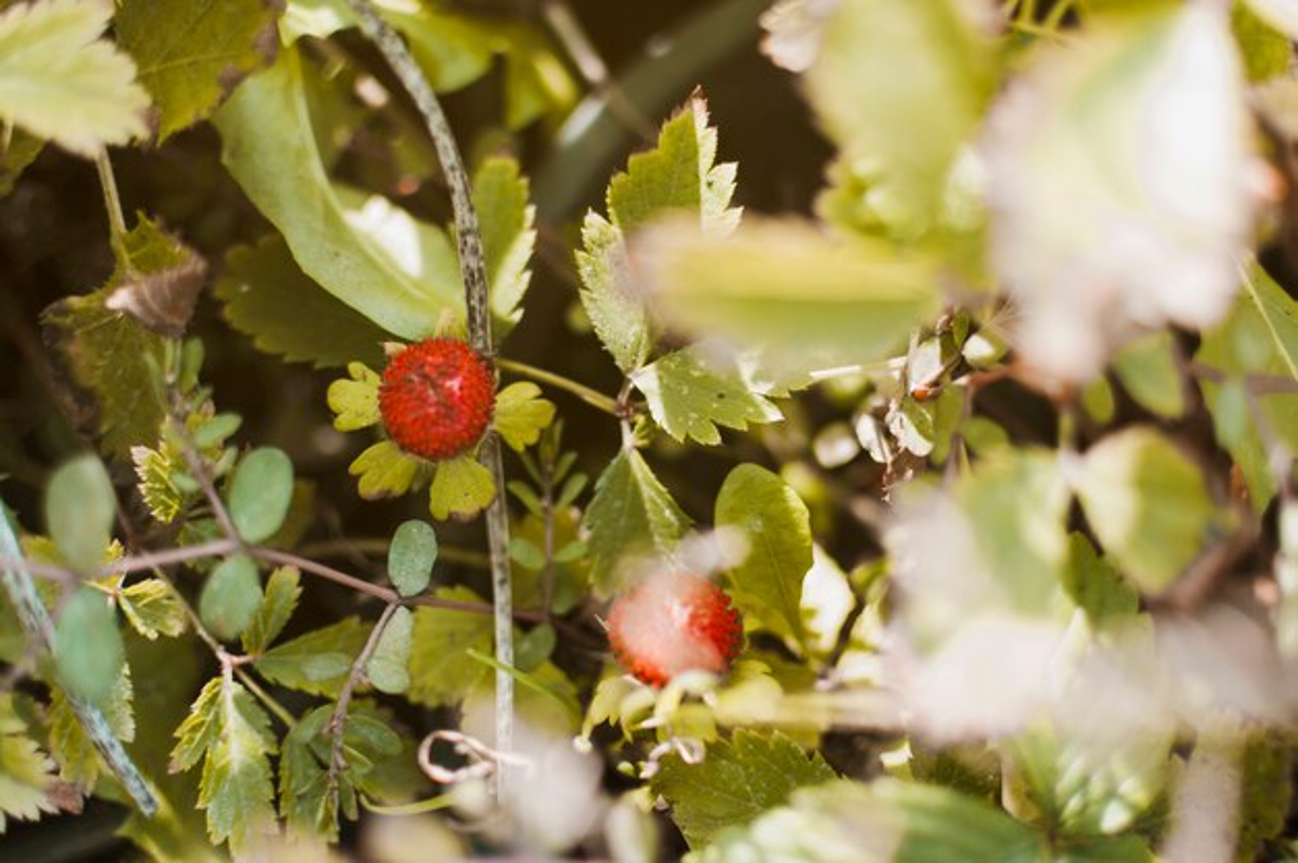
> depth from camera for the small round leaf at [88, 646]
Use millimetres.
148 millimetres.
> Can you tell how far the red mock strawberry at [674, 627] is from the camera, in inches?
6.7 inches.
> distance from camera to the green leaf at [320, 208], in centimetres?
19.3 centimetres.
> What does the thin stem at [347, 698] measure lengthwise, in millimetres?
18 millimetres.
